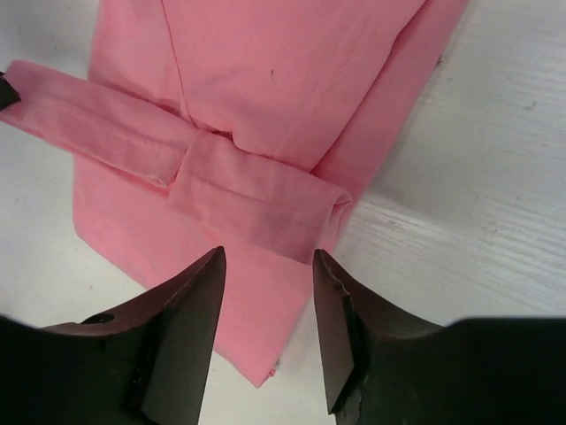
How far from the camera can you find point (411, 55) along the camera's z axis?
0.496ft

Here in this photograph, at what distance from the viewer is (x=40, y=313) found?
0.46 meters

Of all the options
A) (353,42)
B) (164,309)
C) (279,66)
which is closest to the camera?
(164,309)

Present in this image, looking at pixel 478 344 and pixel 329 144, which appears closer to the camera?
pixel 478 344

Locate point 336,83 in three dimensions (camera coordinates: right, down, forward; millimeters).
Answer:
(26, -66, 171)

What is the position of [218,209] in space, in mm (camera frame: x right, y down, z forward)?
(-34, -5, 185)

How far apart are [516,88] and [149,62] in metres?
0.20

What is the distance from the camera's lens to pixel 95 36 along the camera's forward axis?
0.23m

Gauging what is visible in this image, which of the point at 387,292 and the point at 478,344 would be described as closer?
the point at 478,344

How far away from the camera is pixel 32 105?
0.20m

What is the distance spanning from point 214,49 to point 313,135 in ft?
0.25

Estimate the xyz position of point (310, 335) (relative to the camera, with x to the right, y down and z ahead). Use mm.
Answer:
(19, 82, 243)

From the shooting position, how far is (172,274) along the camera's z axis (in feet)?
0.91

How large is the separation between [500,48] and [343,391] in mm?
143

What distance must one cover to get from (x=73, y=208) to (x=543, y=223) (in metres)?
0.34

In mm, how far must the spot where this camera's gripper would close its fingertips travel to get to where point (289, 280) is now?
79

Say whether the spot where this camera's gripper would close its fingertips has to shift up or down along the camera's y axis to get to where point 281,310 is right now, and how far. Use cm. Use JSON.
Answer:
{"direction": "down", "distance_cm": 4.7}

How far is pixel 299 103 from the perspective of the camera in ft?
0.60

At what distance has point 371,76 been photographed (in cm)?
16.2

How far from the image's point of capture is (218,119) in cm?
19.6

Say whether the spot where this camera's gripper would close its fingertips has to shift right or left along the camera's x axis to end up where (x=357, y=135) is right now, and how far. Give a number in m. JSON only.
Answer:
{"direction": "right", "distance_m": 0.044}

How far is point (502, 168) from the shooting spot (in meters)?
0.15

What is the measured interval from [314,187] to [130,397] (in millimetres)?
125

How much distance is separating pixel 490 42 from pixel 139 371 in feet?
0.55

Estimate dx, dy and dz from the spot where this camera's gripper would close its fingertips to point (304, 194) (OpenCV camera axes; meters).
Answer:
(0.017, -0.028, 0.021)

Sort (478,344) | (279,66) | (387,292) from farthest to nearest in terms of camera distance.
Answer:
(387,292) > (279,66) > (478,344)

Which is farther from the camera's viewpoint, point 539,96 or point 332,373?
point 539,96
